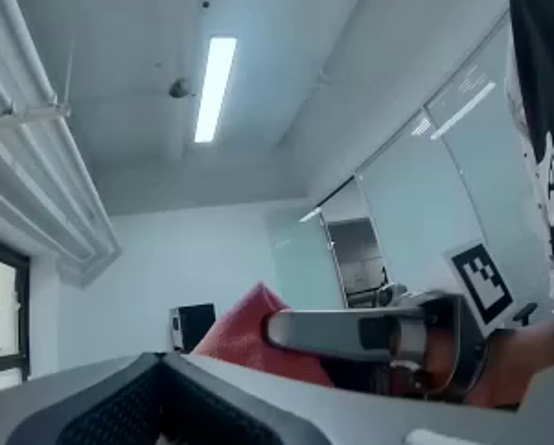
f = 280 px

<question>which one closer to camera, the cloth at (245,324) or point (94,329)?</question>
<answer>The cloth at (245,324)</answer>
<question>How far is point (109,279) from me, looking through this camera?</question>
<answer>2.57 m</answer>
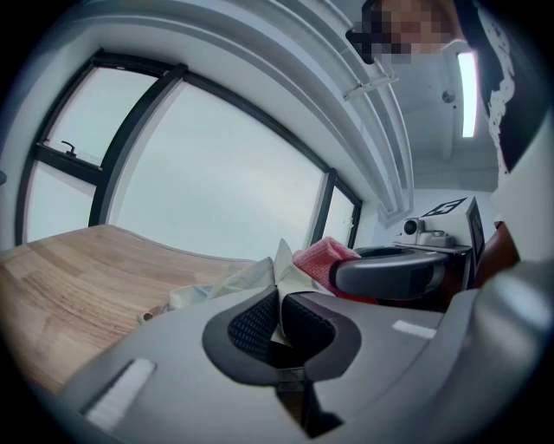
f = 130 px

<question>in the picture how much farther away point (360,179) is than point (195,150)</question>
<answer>0.60 m</answer>
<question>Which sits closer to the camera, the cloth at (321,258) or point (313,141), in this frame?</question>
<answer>The cloth at (321,258)</answer>
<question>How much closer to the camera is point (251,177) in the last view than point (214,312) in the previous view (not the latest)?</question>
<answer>1.73 m</answer>
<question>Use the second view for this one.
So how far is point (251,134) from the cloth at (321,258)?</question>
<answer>1.08 m</answer>
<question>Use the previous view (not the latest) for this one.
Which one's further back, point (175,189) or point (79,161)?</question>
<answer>Point (175,189)</answer>
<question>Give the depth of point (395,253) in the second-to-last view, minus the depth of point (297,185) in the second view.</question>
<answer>1.79 m</answer>
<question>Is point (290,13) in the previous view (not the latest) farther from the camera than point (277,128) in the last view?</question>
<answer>Yes</answer>
